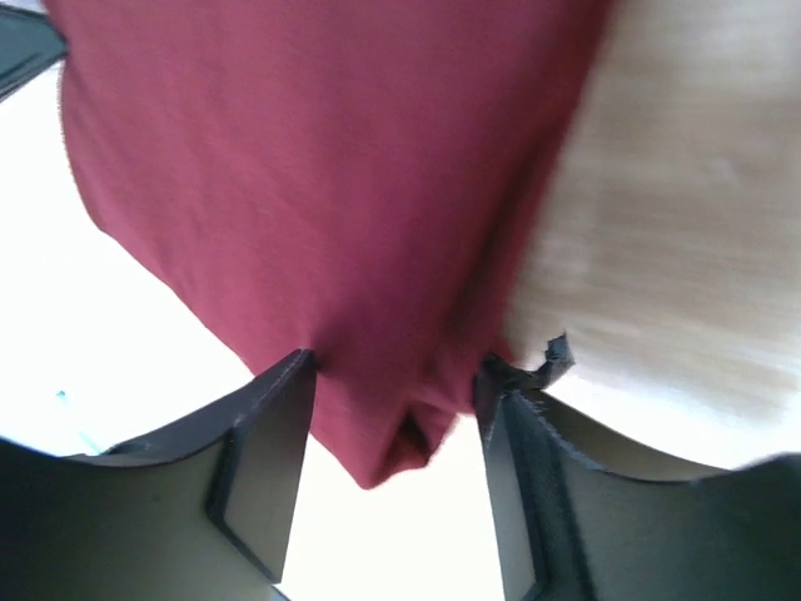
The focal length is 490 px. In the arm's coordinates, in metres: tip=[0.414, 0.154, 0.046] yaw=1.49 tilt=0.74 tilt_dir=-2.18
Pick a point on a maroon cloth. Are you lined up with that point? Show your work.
Maroon cloth: pixel (327, 169)
Spot straight below the gripper: (393, 359)
Error right in the image ~ -0.031 m
Error up in the image ~ 0.051 m
Image right, in the arm's axes = (cos(yaw), sin(yaw)) = (cos(1.49), sin(1.49)) = (0.081, 0.997)
Image up, in the arm's axes = (-sin(yaw), cos(yaw)) = (-0.997, 0.081)
Move = error right * image right + error up * image up = -0.031 * (0.081, 0.997) + 0.051 * (-0.997, 0.081) = (-0.053, -0.027) m
Goal = tip + move = (0.414, 0.154) + (-0.053, -0.027) = (0.361, 0.127) m
Distance to move = sqrt((-0.053)**2 + (-0.027)**2) = 0.059 m
Lined up (within 0.02 m)? 0.059 >= 0.02, so no
